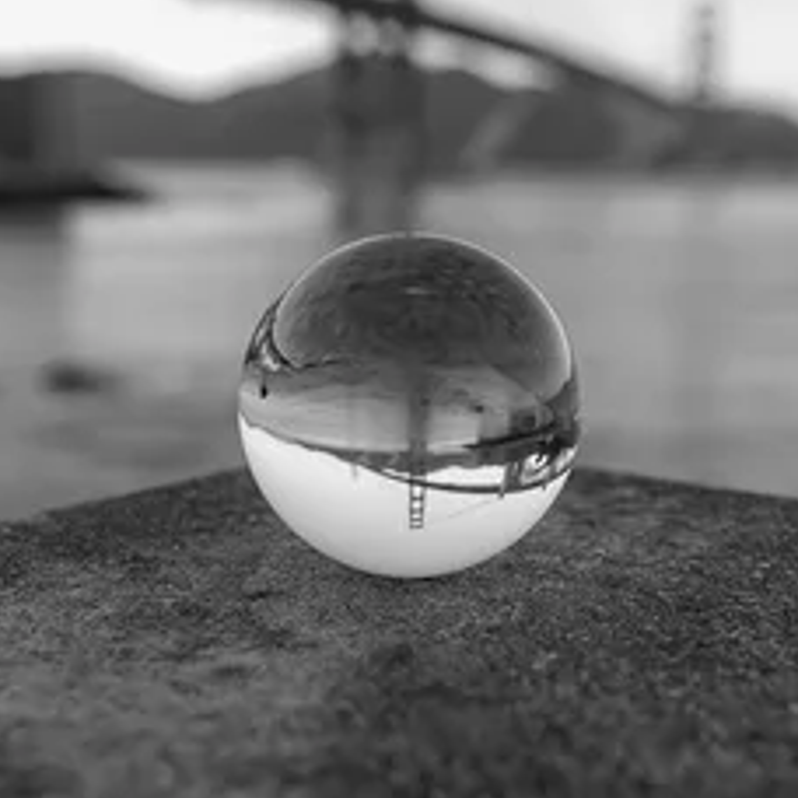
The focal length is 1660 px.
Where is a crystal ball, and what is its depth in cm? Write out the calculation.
Pixel: (411, 404)
Edge pixels: (376, 239), (446, 572)
Apparent size = √((446 - 376)² + (572 - 239)²) = 340 px
Physical size ≈ 8.0 cm
Distance = focal length × physical size / apparent size = 1660 × 8.0 / 340 = 39.1 cm
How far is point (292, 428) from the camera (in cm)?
39.3
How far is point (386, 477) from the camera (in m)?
0.381
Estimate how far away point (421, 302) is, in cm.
38.9
